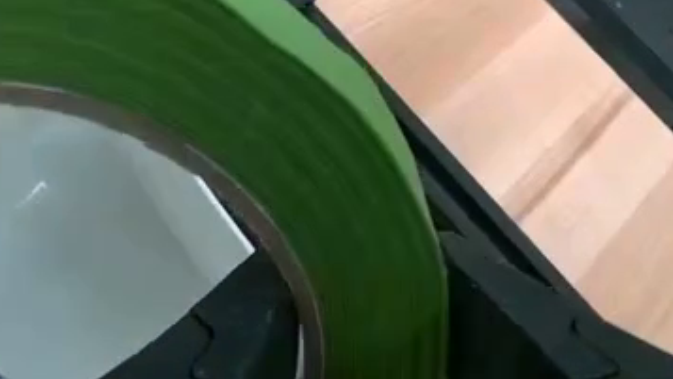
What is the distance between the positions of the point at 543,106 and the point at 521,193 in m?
0.051

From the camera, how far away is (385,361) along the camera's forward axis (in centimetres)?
8.7

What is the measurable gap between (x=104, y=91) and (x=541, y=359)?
5.9 cm

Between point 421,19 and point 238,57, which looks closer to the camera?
point 238,57

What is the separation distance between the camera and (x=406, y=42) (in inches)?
10.46

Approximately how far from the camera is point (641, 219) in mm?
287

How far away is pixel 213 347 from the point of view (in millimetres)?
66

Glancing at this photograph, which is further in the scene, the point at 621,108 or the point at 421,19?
the point at 621,108

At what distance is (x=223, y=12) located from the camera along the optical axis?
0.228ft

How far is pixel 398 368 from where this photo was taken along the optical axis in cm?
8.8

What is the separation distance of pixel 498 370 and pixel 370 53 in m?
0.194

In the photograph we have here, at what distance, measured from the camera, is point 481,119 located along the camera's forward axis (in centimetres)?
26.6

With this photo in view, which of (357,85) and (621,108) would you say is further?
(621,108)

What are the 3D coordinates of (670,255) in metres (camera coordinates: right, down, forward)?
(0.152, 0.030, 0.284)

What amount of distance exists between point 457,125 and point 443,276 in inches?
7.21

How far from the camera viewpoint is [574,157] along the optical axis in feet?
0.930

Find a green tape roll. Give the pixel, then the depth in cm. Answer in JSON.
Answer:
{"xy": [78, 57], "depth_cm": 7.1}

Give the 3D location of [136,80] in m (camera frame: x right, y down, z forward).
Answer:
(-0.024, -0.013, 0.073)
